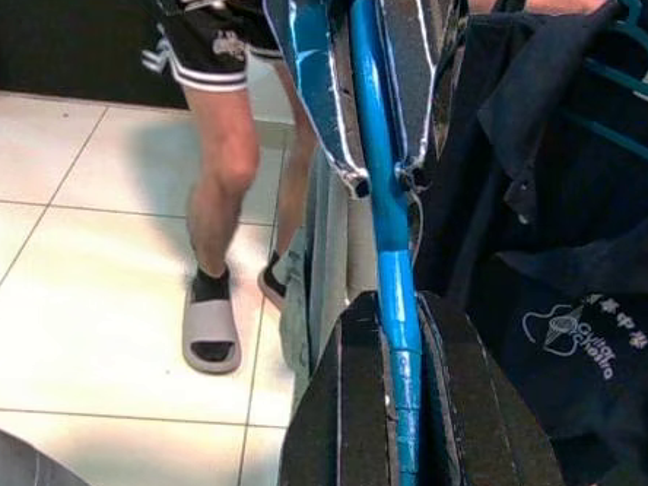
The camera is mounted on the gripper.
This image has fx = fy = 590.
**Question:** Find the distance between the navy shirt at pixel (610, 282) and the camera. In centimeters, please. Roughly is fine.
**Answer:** 43 centimeters

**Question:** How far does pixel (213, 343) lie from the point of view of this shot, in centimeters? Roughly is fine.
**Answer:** 106 centimeters

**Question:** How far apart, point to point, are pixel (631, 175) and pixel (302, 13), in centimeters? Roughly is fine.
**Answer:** 37 centimeters

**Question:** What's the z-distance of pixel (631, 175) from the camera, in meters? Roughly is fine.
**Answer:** 0.40 meters

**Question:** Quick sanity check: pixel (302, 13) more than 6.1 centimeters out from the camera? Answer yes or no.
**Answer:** yes

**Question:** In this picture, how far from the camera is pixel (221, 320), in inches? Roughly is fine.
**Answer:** 43 inches

